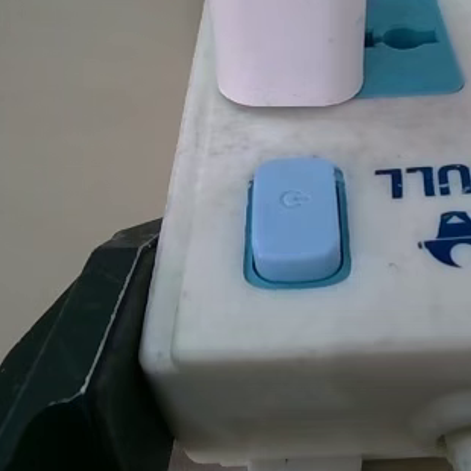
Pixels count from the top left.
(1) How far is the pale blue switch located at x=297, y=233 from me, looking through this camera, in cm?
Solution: The pale blue switch located at x=297, y=233 sits about 7.1 cm away.
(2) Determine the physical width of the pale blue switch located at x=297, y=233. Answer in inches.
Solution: roughly 0.4 in
